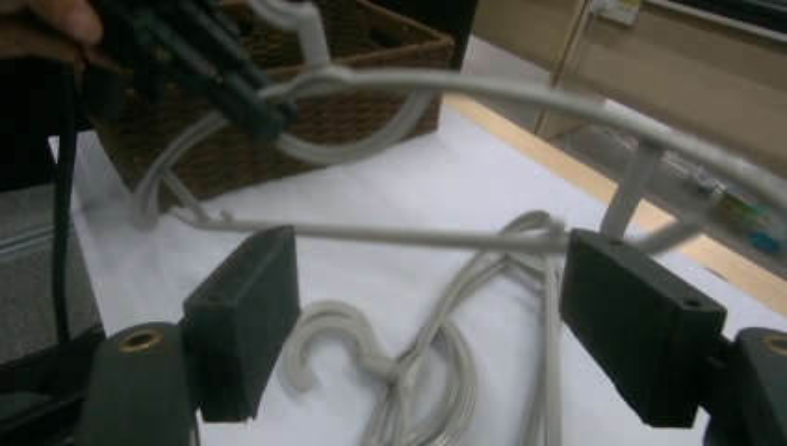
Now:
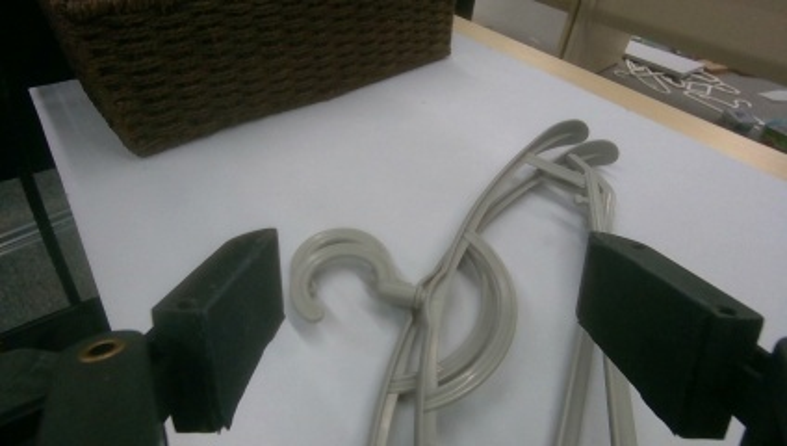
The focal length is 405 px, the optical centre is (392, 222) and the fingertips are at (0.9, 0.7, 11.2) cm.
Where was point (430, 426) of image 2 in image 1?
out of view
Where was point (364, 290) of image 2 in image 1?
[348, 361]
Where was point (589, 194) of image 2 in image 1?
[546, 281]
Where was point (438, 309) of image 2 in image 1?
[411, 383]
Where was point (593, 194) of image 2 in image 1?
[550, 281]
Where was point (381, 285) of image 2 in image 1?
[363, 359]
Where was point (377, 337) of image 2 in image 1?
[357, 406]
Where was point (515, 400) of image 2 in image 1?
out of view
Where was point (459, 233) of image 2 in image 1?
[433, 312]
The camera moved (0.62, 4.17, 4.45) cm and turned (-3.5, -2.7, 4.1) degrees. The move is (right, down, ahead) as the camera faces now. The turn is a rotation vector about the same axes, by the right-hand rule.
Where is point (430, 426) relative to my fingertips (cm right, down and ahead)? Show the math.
Same point in image 1: out of view, so can't triangulate
Depth ≈ 20.3 cm
Right of the camera = (x - centre x) * depth / focal length = (430 - 392) * 20.3 / 405 = 1.9 cm
Down from the camera = (y - centre y) * depth / focal length = (426 - 222) * 20.3 / 405 = 10.2 cm
From the fingertips = (right, down, depth) - fingertips = (1.9, 10.2, 20.3) - (0.9, 0.7, 11.2) = (1.0, 9.5, 9.1) cm
Between the fingers? no
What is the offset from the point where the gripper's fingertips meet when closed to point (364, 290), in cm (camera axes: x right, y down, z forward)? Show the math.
Same point in image 1: (348, 361)
Lens distortion: small
Corrected for the turn = (348, 361) rotated by (3.5, 2.7, -4.1) degrees = (377, 336)
Shift in y = 336 - 290 = 46 px
Pixels from centre = 336 - 222 = 114 px
Depth = (focal length * move down - pixels from centre * move ahead) / shift = (405 * 4.17 - 114 * 4.45) / 46 = (1688.85 - 507.3) / 46 = 1181.55 / 46 = 25.7 cm
Right of the camera = (x - centre x) * depth / focal length = (364 - 392) * 25.7 / 405 = -1.8 cm
Down from the camera = (y - centre y) * depth / focal length = (290 - 222) * 25.7 / 405 = 4.3 cm
From the fingertips = (right, down, depth) - fingertips = (-1.8, 4.3, 25.7) - (0.9, 0.7, 11.2) = (-2.7, 3.6, 14.5) cm
Between the fingers? no
